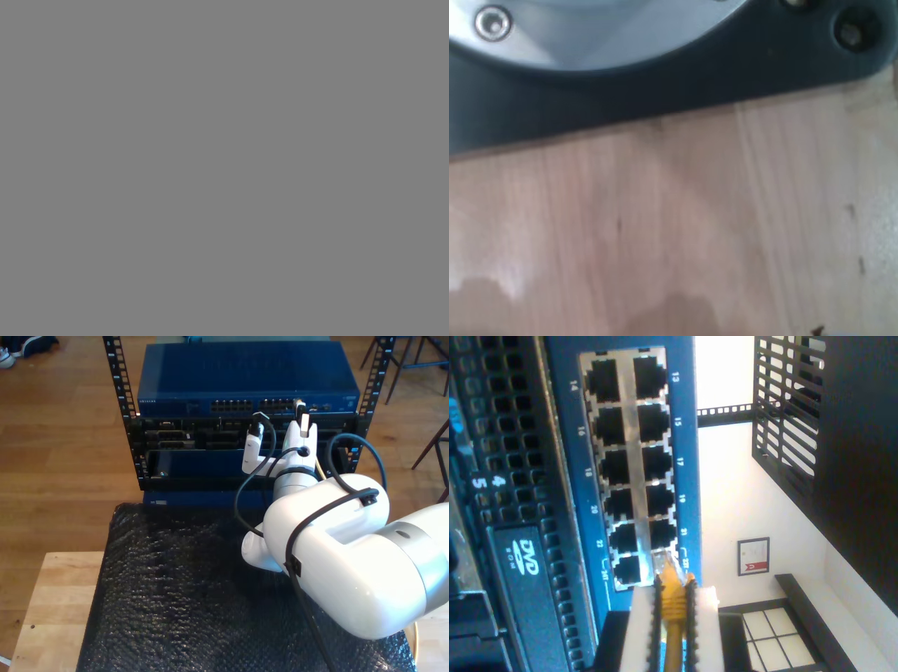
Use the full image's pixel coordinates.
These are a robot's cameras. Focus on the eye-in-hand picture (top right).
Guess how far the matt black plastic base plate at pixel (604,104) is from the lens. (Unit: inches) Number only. 6.2
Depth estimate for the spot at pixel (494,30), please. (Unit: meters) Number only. 0.152
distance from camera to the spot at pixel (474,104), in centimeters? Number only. 16.7
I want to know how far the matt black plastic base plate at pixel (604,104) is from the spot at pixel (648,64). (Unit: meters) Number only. 0.014
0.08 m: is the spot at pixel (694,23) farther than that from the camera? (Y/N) Y
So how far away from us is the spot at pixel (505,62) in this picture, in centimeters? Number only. 15.6
